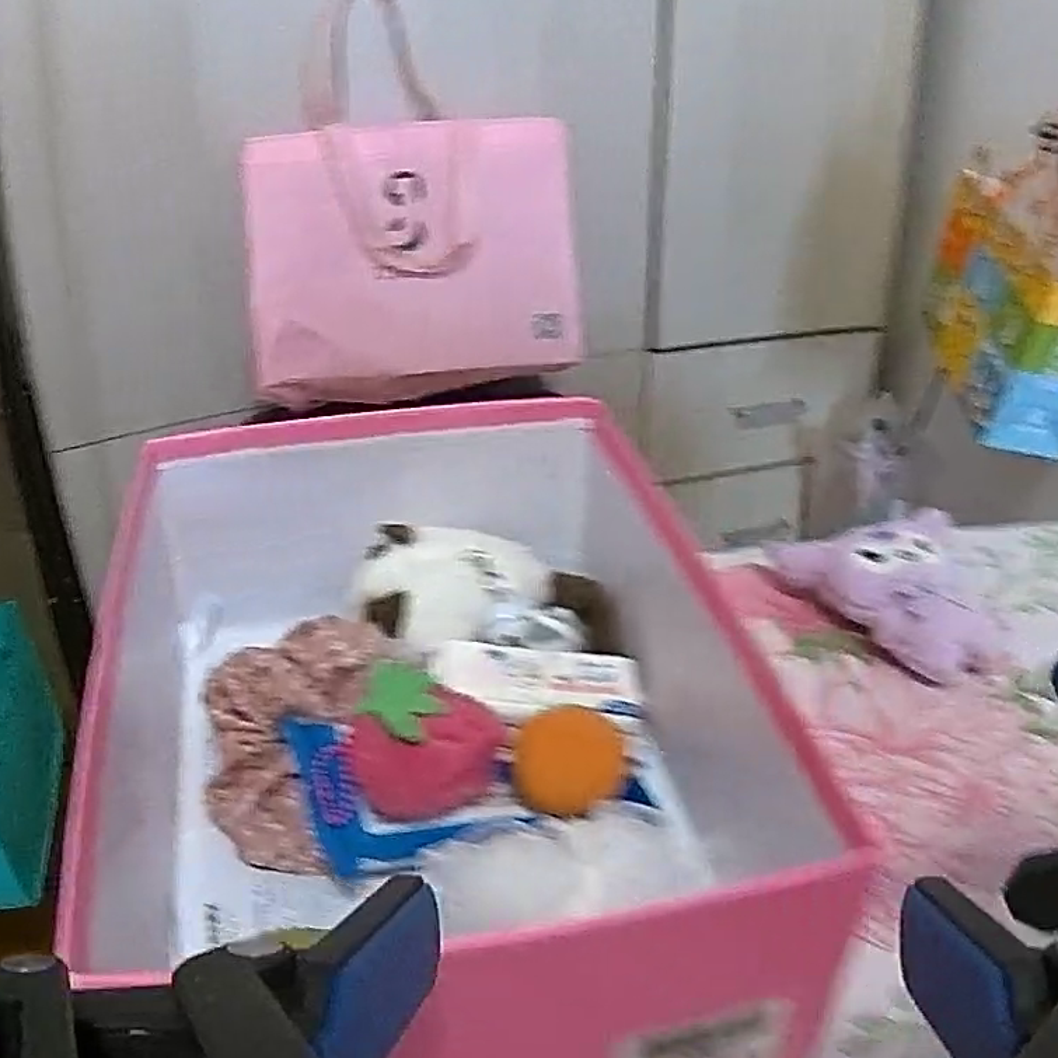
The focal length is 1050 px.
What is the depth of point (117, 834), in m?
0.271
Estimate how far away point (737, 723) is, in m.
0.339
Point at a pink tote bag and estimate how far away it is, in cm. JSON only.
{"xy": [407, 251], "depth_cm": 91.6}
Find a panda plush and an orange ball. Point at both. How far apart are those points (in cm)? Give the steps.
Panda plush: at (449, 578), depth ≈ 42.1 cm
Orange ball: at (569, 760), depth ≈ 36.1 cm
Gap in the image plane ≈ 8.7 cm
Depth gap = 42.1 − 36.1 = 6.0 cm
Straight-line distance = √(gap in the image plane² + depth gap²) = √(8.7² + 6.0²) = 10.6 cm
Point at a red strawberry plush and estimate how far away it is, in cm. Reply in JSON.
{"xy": [414, 742], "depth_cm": 33.6}
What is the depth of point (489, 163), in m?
0.924
